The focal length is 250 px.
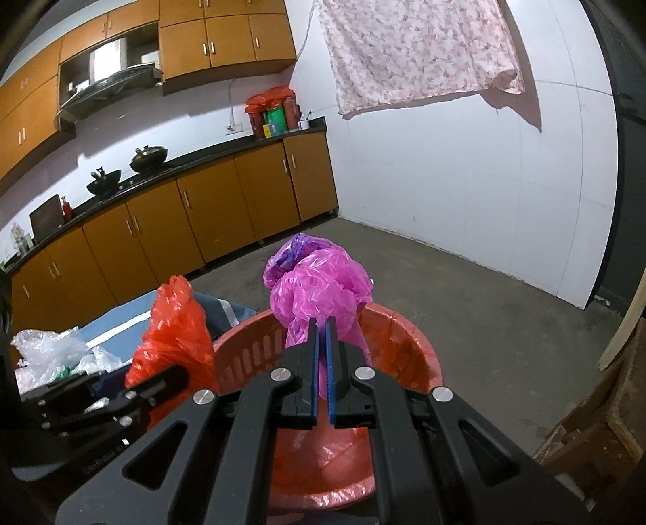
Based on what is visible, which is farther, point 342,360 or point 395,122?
point 395,122

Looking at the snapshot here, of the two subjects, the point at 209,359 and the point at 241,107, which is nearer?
the point at 209,359

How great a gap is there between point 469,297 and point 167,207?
5.841ft

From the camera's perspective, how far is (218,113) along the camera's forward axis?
175.5 centimetres

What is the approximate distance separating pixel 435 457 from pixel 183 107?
2.386 m

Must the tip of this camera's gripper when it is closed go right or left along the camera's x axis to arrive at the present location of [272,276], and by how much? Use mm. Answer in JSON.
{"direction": "left", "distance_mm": 39}

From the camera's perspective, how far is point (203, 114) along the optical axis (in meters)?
1.688

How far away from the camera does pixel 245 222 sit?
5.579ft

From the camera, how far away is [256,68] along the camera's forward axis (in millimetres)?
1600

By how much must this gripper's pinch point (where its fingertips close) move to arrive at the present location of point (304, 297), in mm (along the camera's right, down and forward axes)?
(-11, -17, 10)

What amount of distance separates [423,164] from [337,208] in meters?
0.995

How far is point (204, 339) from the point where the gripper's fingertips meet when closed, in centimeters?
8.8

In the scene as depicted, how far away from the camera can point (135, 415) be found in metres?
0.078

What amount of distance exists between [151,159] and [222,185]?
591 mm

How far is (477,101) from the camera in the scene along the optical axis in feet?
2.514

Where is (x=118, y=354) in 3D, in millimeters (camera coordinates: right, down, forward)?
(-345, 154, 293)

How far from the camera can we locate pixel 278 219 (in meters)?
1.839

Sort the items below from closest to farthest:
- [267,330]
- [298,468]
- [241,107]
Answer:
[298,468] → [267,330] → [241,107]

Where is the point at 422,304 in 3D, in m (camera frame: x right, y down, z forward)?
(0.431, 0.180, 1.008)

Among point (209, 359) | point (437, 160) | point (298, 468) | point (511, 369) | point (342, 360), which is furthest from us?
point (437, 160)

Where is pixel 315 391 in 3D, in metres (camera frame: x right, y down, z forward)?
(-0.003, 0.044, 0.077)

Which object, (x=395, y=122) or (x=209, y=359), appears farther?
(x=395, y=122)

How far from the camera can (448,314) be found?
2.998 ft

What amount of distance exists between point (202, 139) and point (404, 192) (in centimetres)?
169.2

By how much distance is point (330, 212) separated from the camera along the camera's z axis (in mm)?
2131

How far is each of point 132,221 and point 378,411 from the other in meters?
1.744

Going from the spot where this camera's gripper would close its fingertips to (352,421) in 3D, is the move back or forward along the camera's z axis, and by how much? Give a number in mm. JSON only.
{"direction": "back", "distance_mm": 62}
